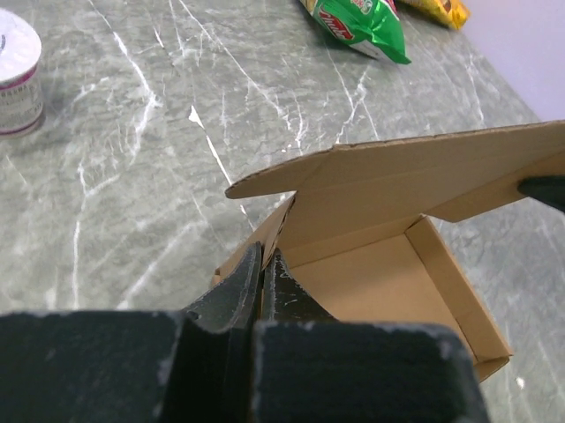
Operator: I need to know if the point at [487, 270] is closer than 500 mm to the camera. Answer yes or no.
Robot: yes
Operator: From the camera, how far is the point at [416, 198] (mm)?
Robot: 221
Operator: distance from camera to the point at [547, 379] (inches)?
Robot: 12.6
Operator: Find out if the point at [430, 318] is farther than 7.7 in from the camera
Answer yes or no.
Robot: yes
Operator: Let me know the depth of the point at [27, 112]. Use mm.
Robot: 240
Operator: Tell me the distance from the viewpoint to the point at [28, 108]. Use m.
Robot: 0.239
